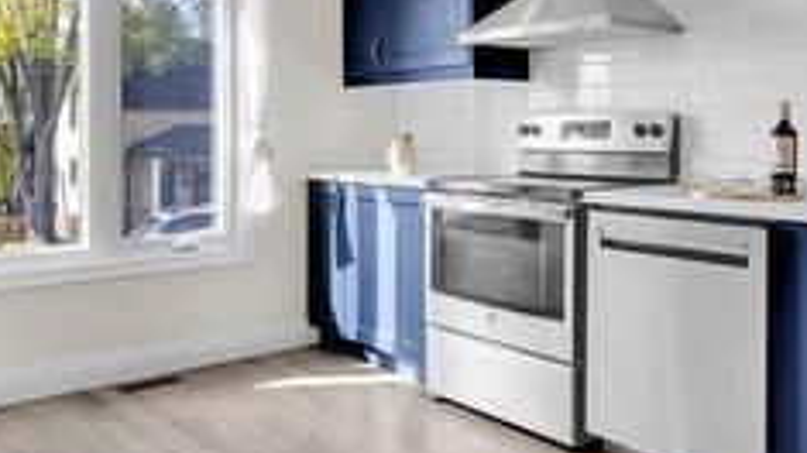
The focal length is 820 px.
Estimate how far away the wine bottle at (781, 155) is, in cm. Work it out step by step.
Opposite edges: (784, 101), (782, 197)
Physical size ~ 32.2 cm
Size in pixels = sqrt((784 - 782)**2 + (197 - 101)**2) = 96 px
Depth = focal length * physical size / size in pixels = 820 * 32.2 / 96 = 275.0 cm
